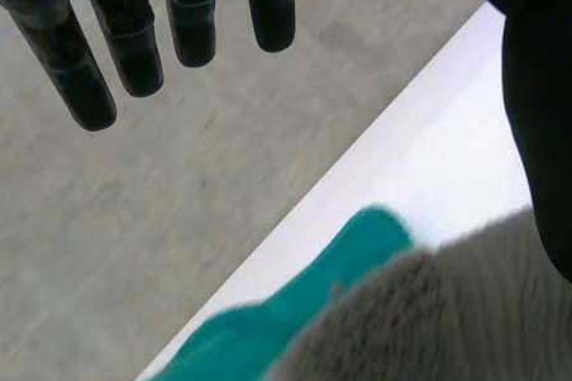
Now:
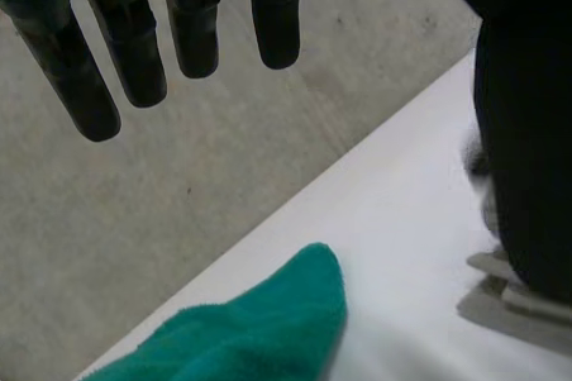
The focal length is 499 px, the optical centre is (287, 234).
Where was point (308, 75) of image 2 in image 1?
[322, 33]
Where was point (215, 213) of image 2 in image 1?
[236, 206]
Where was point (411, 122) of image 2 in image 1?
[454, 62]
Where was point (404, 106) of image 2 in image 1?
[438, 53]
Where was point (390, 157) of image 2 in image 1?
[438, 102]
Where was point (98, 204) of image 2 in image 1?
[99, 213]
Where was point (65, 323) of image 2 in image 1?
[80, 356]
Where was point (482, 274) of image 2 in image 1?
out of view
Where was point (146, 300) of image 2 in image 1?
[169, 318]
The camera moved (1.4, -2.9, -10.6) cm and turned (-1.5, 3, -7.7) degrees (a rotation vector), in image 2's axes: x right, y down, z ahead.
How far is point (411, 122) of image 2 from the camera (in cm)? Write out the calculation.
Match in image 1: (454, 62)
Lens distortion: small
With the camera's turn undone = (454, 62) rotated by (1.5, -3, 7.7) degrees = (449, 72)
Shift in y = 72 - 122 = -50 px
Pixels from centre = 72 - 234 = -162 px
Depth = (focal length · move down - pixels from centre · move ahead) / shift = (499 · (-2.9) - (-162) · (-10.6)) / (-50) = (-1447.1 - 1717.2) / (-50) = -3164.3 / (-50) = 63.3 cm
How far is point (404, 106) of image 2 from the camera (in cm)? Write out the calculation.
Match in image 1: (438, 53)
Lens distortion: small
With the camera's turn undone = (438, 53) rotated by (1.5, -3, 7.7) degrees = (435, 61)
Shift in y = 61 - 106 = -45 px
Pixels from centre = 61 - 234 = -173 px
Depth = (focal length · move down - pixels from centre · move ahead) / shift = (499 · (-2.9) - (-173) · (-10.6)) / (-45) = (-1447.1 - 1833.8) / (-45) = -3280.9 / (-45) = 72.9 cm
